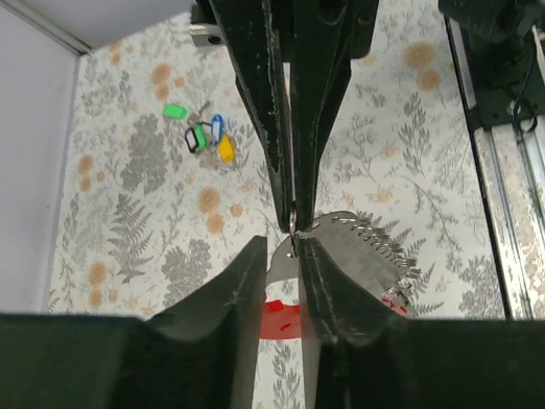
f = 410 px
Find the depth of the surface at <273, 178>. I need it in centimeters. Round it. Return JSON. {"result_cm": 15}
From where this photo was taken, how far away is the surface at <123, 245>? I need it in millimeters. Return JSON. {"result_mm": 671}
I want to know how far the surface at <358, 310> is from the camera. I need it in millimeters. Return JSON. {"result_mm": 80}
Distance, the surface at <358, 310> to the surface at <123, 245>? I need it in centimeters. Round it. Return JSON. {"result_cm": 65}
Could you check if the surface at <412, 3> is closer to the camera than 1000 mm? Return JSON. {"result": true}
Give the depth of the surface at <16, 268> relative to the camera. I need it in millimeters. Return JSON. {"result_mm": 714}
